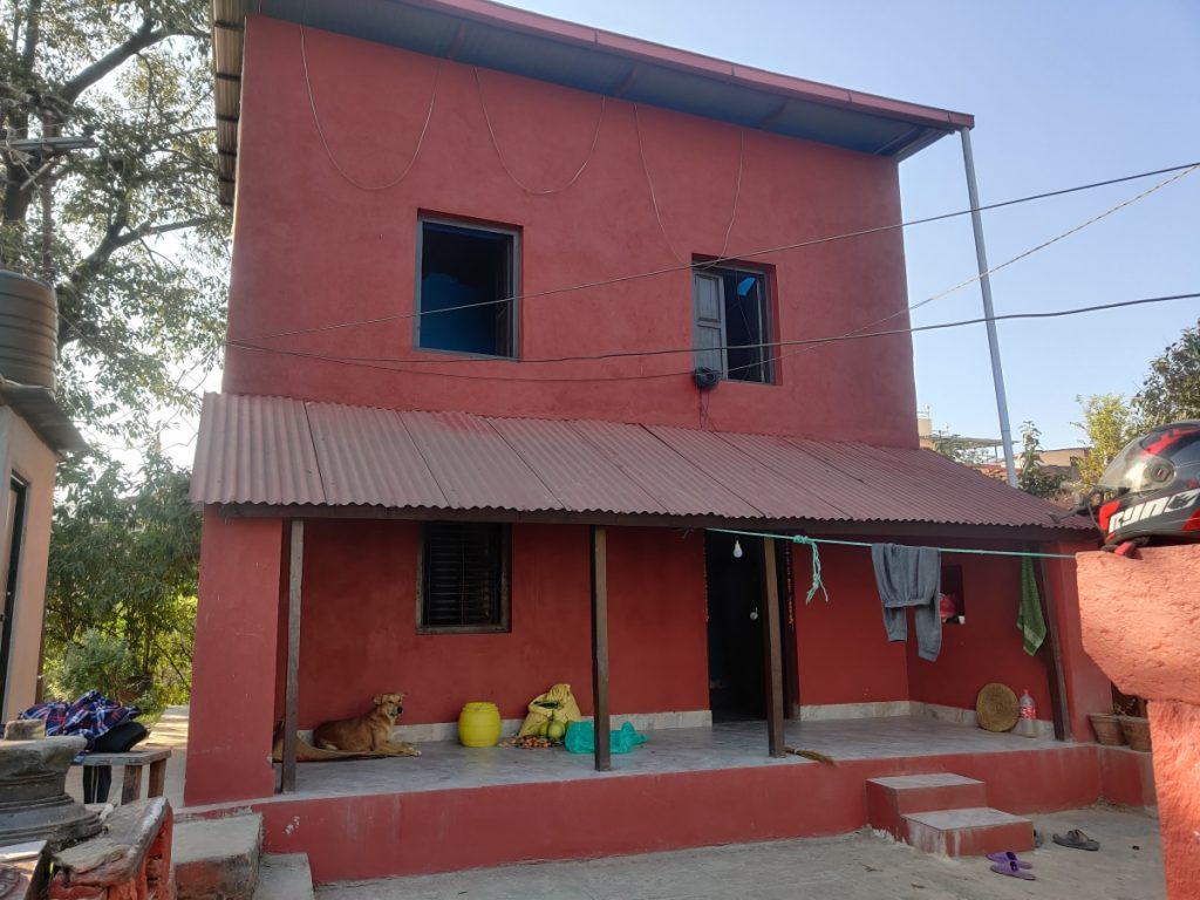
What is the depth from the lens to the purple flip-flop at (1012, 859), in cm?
718.8
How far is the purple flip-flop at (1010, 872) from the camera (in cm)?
694.1
